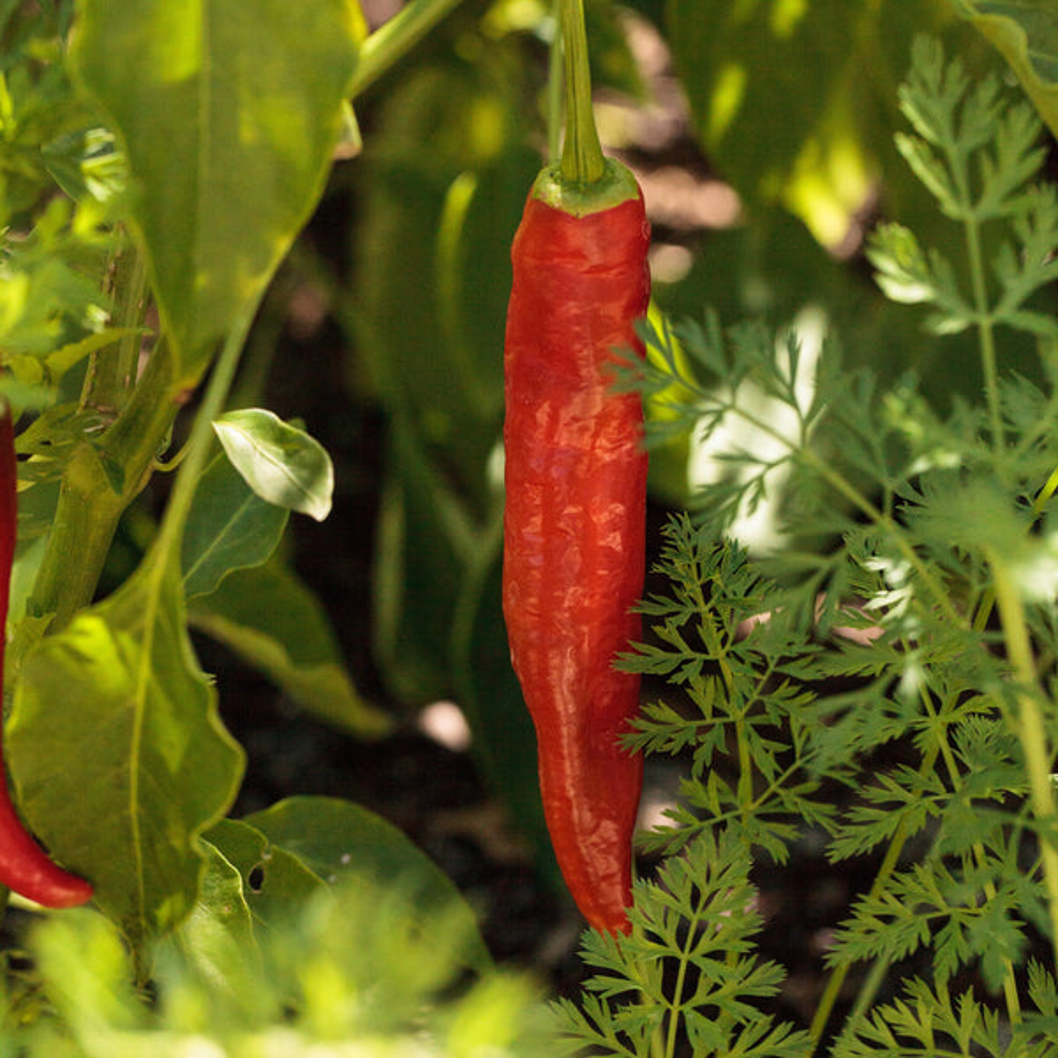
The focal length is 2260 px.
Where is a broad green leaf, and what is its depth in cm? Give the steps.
Pixel: (126, 755)
Edges: (111, 596), (140, 946)
Span in pixels = √((140 - 111)² + (946 - 596)²) = 351 px
Physical span ≈ 5.6 cm
Distance = focal length × physical span / span in pixels = 2260 × 5.6 / 351 = 36.1 cm
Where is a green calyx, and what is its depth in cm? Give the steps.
Pixel: (586, 193)
Edges: (533, 193), (637, 186)
Span in pixels = √((637 - 533)² + (193 - 186)²) = 104 px
Physical span ≈ 1.7 cm
Distance = focal length × physical span / span in pixels = 2260 × 1.7 / 104 = 36.9 cm
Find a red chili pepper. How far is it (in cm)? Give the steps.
Pixel: (577, 517)
Edges: (556, 173), (593, 924)
Span in pixels = √((593 - 556)² + (924 - 173)²) = 752 px
Physical span ≈ 13.4 cm
Distance = focal length × physical span / span in pixels = 2260 × 13.4 / 752 = 40.3 cm
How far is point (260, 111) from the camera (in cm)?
33.9
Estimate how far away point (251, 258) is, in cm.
33.6
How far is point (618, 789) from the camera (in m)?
0.43
